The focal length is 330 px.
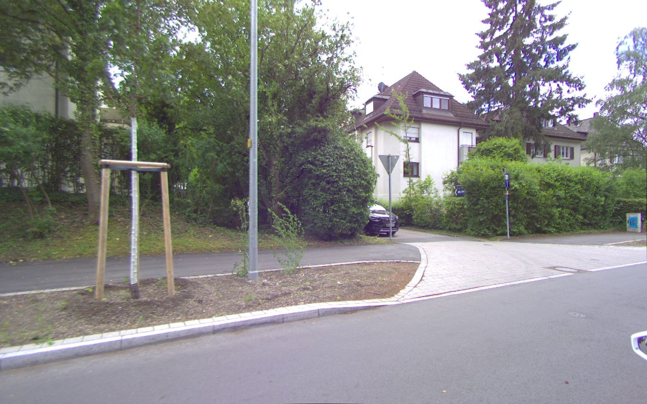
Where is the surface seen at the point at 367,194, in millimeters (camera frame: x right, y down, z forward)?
(1445, -333, 11623)

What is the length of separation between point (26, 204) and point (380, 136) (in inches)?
890

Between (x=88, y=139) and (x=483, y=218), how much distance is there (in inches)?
622

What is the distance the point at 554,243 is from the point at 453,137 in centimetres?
1687

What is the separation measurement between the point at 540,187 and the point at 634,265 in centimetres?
997

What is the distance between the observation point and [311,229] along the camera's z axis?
12263 millimetres

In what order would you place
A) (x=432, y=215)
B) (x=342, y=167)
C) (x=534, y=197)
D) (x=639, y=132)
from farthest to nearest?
(x=639, y=132) > (x=432, y=215) > (x=534, y=197) > (x=342, y=167)

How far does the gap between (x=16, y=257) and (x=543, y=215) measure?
20.8m

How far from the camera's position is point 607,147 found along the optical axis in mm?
31265

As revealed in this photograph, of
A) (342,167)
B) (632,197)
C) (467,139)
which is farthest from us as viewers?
(467,139)

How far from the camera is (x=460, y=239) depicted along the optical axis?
13680 millimetres

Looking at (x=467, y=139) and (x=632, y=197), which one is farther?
(x=467, y=139)

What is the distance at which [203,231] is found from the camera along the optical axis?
32.3 ft

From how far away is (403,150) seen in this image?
1039 inches

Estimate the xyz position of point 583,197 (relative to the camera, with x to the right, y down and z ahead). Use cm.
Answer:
(1494, -37, 1921)

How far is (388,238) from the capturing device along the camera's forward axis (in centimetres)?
1218

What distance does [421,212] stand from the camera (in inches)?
751

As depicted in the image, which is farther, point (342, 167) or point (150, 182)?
point (150, 182)

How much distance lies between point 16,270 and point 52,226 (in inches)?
110

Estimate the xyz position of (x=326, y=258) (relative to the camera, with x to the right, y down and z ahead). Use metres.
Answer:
(0.02, 1.28, 8.20)

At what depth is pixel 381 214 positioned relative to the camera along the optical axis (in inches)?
569

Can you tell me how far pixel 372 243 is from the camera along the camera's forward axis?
35.9 feet

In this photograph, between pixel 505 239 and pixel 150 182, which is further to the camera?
pixel 505 239
